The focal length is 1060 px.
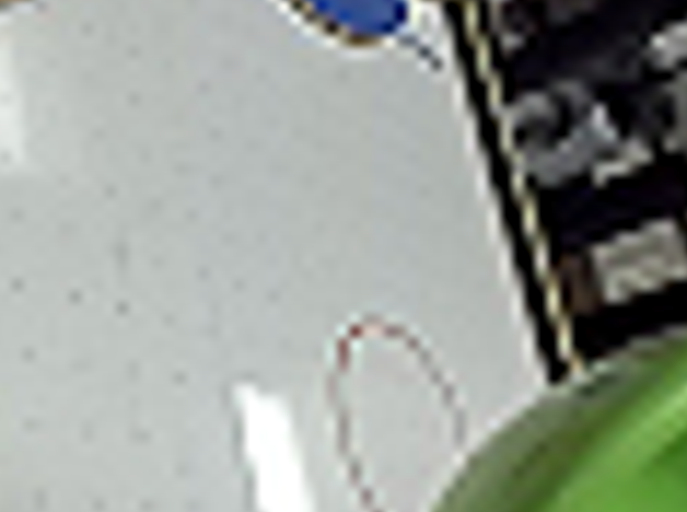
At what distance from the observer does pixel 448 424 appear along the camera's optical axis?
0.57 metres

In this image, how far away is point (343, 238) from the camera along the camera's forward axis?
21.80 inches

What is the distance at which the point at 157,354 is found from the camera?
40.0cm

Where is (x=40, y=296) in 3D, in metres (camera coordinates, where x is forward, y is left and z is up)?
(0.360, 0.106, -0.014)

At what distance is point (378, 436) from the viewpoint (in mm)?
511

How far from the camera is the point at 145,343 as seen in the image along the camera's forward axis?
39.7 centimetres

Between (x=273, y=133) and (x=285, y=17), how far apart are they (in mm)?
90

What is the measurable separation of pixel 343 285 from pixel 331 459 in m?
0.10

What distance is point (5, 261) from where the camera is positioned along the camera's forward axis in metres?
0.35

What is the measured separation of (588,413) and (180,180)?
0.35 m

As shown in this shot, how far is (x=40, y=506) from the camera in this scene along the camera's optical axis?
32.7cm

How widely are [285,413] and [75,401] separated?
12.1cm

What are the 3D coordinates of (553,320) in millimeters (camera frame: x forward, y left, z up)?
(712, -132, -42)

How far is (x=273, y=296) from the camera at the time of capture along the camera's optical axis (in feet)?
1.58

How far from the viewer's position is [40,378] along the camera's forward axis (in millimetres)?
346

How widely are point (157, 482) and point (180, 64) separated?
0.673 ft

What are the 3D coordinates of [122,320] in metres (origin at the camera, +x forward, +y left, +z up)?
(0.390, 0.084, -0.024)

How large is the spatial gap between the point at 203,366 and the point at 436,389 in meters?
0.19
